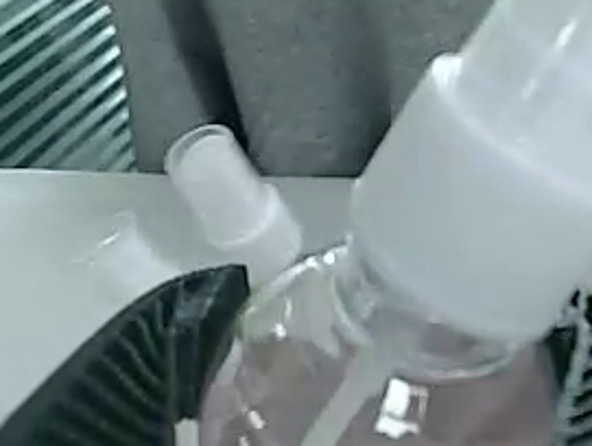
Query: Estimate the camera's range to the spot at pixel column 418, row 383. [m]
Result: 0.109 m
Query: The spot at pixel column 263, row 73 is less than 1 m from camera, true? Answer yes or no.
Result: Yes
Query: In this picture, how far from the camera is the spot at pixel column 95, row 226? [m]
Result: 0.557 m
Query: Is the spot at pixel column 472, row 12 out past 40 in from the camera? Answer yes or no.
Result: No
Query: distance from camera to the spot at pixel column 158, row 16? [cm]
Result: 53.4 cm
